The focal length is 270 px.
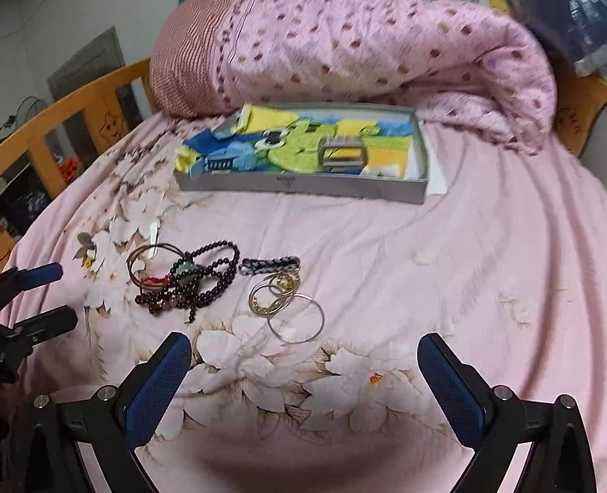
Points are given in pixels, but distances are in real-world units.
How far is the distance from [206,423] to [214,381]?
1.33 inches

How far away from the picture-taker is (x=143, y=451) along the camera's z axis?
13.5 cm

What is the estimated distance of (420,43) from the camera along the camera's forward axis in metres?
0.32

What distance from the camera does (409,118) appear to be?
1.394 ft

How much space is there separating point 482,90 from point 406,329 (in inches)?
19.16

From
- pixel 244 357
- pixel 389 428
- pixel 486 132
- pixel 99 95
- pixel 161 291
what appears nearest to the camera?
pixel 389 428

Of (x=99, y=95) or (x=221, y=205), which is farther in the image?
(x=99, y=95)

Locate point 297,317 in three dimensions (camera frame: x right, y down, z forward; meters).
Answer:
(-0.005, 0.056, 0.212)

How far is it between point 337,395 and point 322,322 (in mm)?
60

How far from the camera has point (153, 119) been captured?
1.958 feet

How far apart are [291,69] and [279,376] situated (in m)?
0.49

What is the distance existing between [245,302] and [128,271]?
15.9 cm

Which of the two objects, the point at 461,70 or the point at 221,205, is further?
the point at 461,70

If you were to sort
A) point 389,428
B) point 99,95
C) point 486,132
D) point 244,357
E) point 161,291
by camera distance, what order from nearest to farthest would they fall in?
point 389,428
point 244,357
point 161,291
point 486,132
point 99,95

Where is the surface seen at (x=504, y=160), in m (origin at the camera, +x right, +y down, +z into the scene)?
(0.315, -0.139, 0.325)

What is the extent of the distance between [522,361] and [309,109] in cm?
51.3

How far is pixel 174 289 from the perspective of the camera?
229 millimetres

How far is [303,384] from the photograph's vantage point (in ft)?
0.56

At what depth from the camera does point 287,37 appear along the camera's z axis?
0.40 metres

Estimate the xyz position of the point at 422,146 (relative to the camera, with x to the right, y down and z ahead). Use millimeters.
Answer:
(166, -141, 335)

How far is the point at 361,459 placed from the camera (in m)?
0.13

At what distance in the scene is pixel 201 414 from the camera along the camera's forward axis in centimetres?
16.1

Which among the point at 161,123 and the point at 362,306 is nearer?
the point at 362,306
